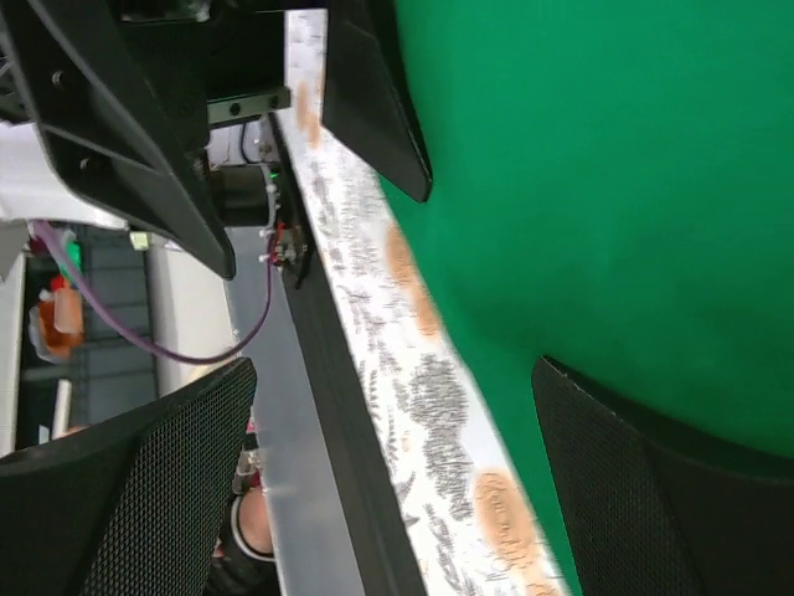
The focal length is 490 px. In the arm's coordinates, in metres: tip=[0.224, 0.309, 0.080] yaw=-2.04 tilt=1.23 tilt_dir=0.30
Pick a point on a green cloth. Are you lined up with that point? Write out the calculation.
Green cloth: at (604, 226)
Going straight down, the gripper lands at: (509, 351)
Error right in the image ≈ 0.041 m
Error up in the image ≈ 0.042 m
Image right, in the arm's axes = (cos(yaw), sin(yaw)) = (cos(-2.04), sin(-2.04)) = (-0.452, -0.892)
Image up, in the arm's axes = (-sin(yaw), cos(yaw)) = (0.892, -0.452)
Move = error right × image right + error up × image up = 0.041 × (-0.452, -0.892) + 0.042 × (0.892, -0.452) = (0.019, -0.056) m
Goal = tip + move = (0.224, 0.309) + (0.019, -0.056) = (0.243, 0.253) m
Distance to move = √(0.019² + (-0.056)²) = 0.059 m
Lined up (within 0.02 m)? 0.059 ≥ 0.02, so no
